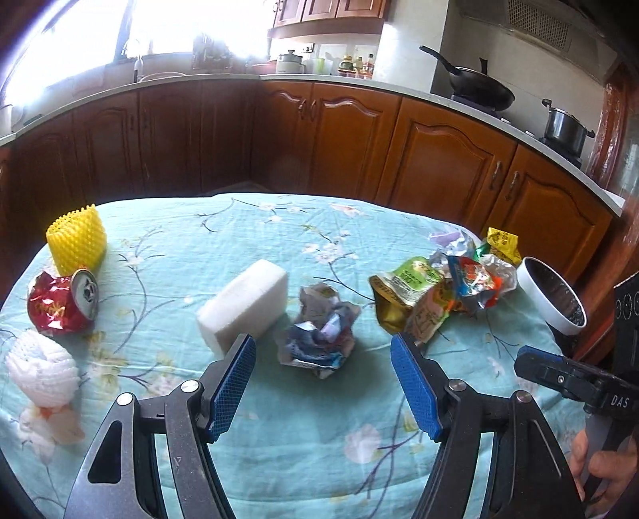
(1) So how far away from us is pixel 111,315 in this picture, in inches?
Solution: 7.9 in.
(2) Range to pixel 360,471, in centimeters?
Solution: 14.1 cm.
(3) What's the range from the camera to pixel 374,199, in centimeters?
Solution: 94.0 cm.
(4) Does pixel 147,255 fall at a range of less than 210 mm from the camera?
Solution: No.
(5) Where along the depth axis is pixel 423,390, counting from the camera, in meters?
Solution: 0.077 m.
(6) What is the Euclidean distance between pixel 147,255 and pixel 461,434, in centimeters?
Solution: 37.0 cm.
